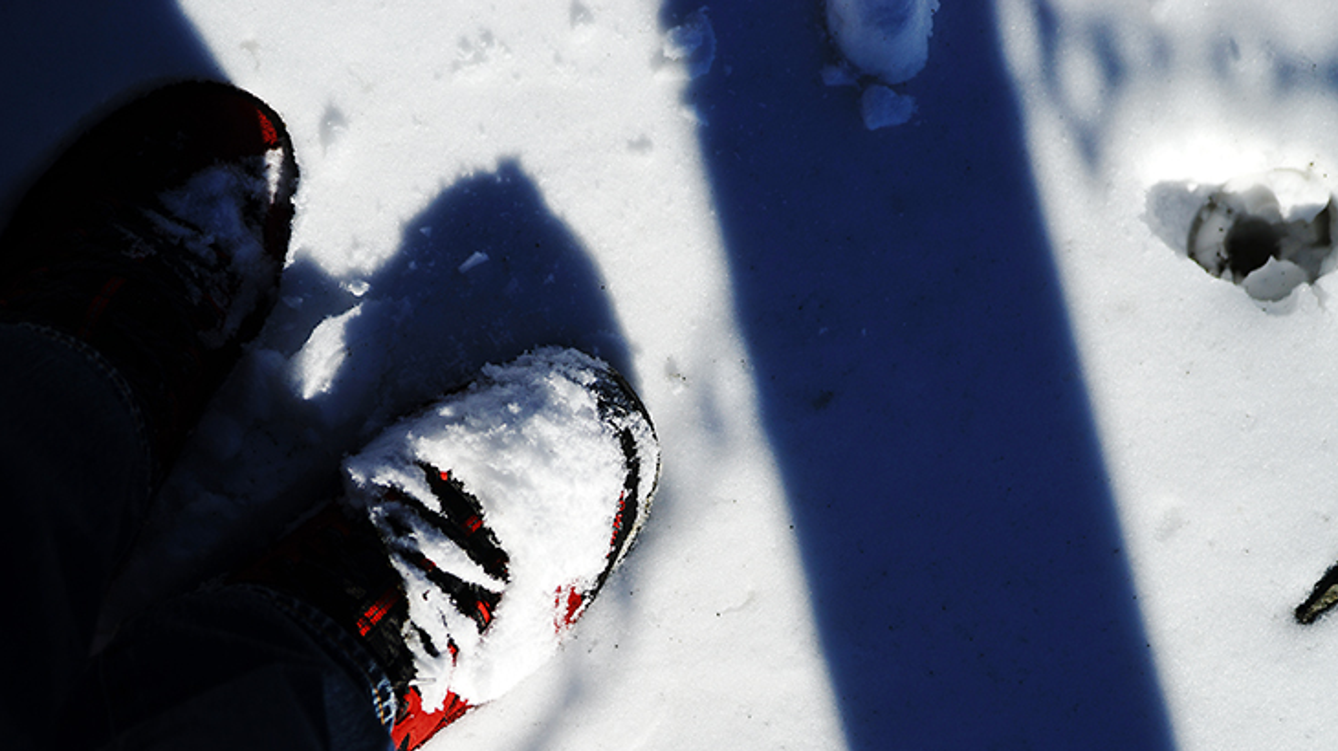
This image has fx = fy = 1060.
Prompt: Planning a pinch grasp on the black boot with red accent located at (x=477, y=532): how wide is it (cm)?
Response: 12.2 centimetres.

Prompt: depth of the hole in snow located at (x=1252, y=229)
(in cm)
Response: 51.9 centimetres.

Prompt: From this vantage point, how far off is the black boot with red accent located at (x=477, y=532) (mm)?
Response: 490 millimetres.

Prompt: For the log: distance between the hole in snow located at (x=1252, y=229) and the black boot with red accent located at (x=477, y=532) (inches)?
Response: 15.8 inches.

